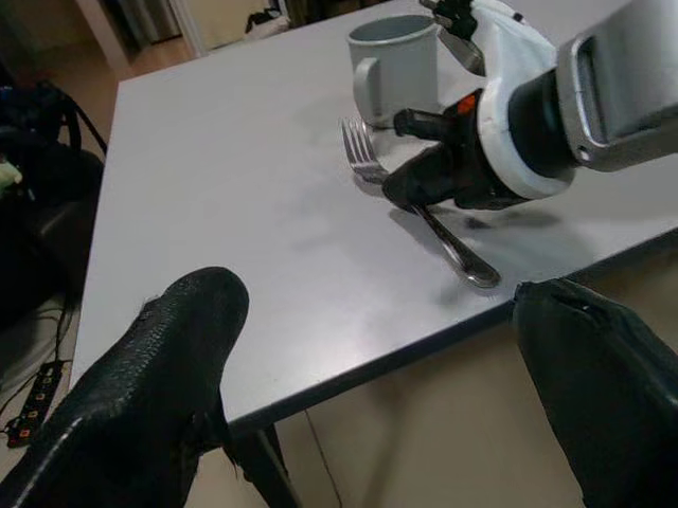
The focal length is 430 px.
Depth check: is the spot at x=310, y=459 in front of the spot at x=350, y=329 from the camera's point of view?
No.

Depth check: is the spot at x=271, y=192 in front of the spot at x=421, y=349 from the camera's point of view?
No.

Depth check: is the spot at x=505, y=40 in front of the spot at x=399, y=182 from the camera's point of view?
Yes.

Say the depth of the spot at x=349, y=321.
Around 260 millimeters.

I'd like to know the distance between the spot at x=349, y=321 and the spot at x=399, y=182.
Around 102 millimeters.

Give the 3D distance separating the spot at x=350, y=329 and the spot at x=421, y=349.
Around 43 millimeters.

